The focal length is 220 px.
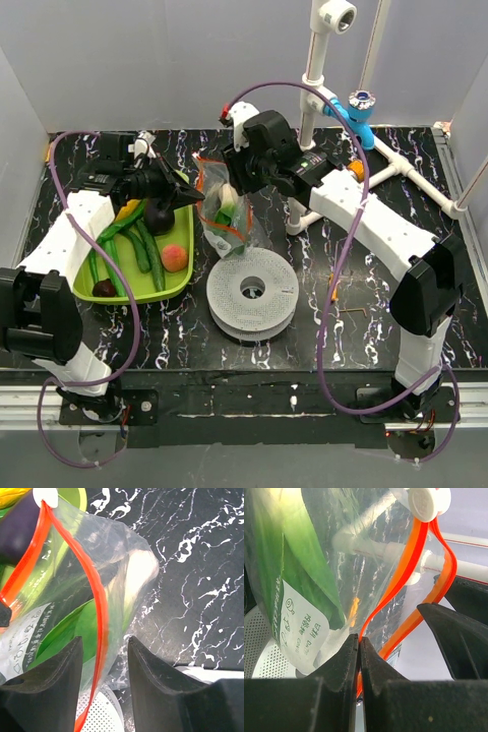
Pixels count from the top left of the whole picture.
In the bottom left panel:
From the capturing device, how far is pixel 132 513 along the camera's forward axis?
389mm

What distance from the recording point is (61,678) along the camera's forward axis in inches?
3.10

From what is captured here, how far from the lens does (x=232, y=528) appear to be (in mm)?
395

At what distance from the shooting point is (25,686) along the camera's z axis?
66mm

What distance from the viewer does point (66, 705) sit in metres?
0.087

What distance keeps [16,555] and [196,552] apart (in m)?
0.294

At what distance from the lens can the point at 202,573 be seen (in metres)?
0.386

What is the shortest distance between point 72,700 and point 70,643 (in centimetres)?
3.3

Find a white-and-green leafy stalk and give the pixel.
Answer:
(141, 569)

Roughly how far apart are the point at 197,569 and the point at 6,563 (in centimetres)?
31.3

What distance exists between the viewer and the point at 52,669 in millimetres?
86

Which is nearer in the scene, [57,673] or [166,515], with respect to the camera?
[57,673]

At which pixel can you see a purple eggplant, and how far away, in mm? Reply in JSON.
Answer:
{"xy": [17, 531], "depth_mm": 307}

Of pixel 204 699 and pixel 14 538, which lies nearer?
pixel 204 699

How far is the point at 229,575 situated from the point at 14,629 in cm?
35.2

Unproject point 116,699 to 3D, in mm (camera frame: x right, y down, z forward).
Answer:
(-9, 146, 356)

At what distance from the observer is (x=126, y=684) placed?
365mm

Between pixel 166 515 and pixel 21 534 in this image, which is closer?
pixel 21 534

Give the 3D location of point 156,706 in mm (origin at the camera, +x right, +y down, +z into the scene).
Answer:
(10, 28, 65)
